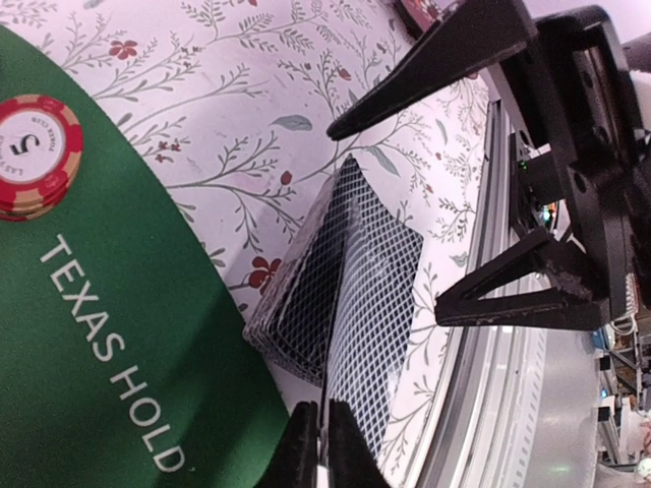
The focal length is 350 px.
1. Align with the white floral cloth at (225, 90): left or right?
left
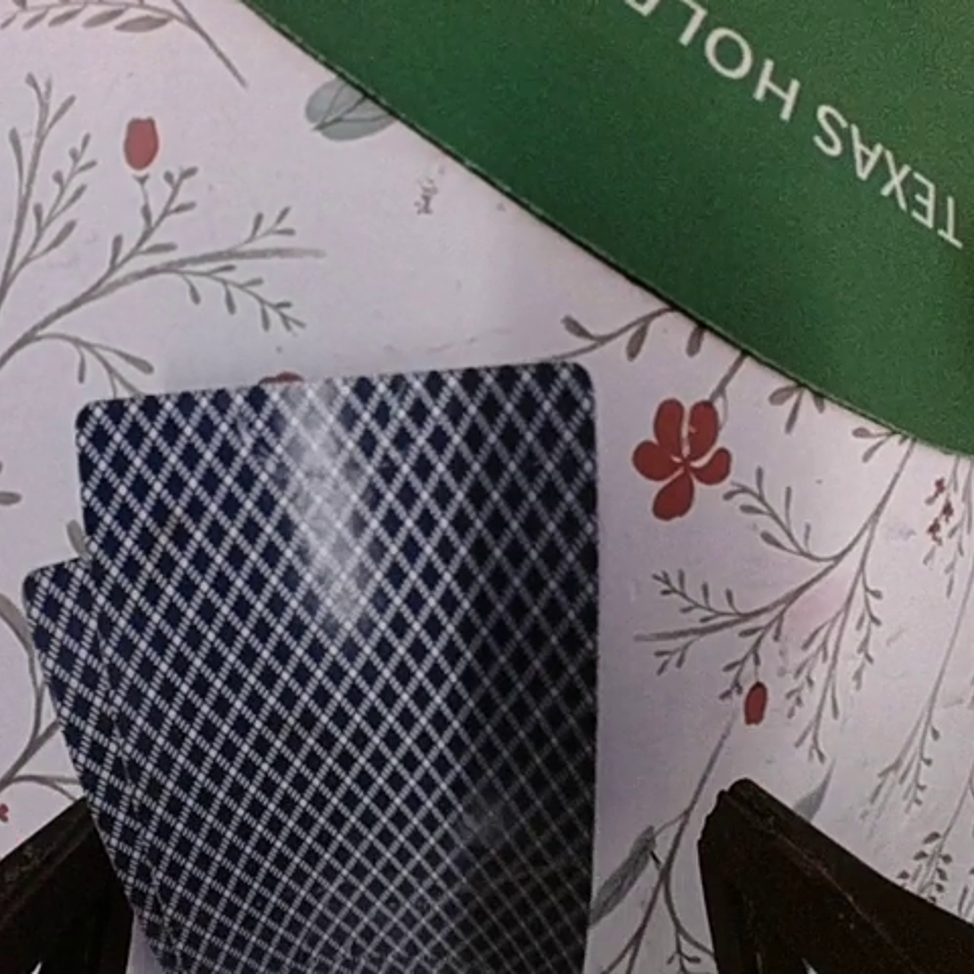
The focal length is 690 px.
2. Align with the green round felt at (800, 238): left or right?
right
